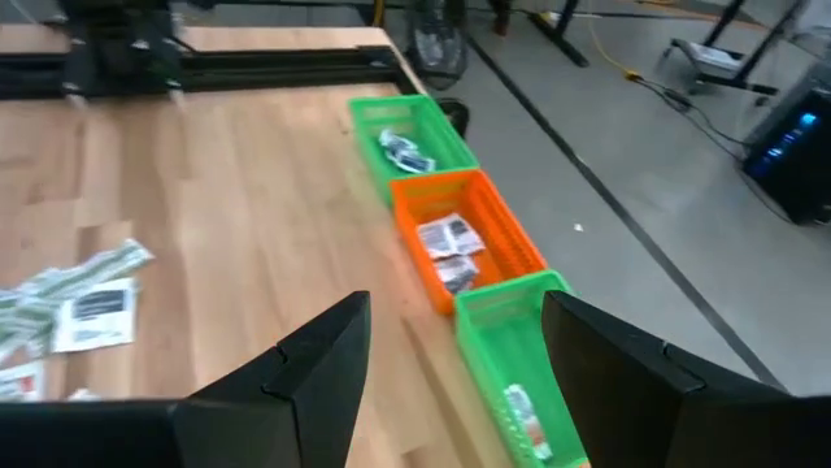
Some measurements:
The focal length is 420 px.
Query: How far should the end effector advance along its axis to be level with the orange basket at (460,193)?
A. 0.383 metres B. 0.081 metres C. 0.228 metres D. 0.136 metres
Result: A
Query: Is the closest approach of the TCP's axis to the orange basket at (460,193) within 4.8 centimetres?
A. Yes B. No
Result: B
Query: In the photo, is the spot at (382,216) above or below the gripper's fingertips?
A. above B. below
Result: A
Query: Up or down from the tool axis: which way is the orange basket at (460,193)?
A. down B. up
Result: A
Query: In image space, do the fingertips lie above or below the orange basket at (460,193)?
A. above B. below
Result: B
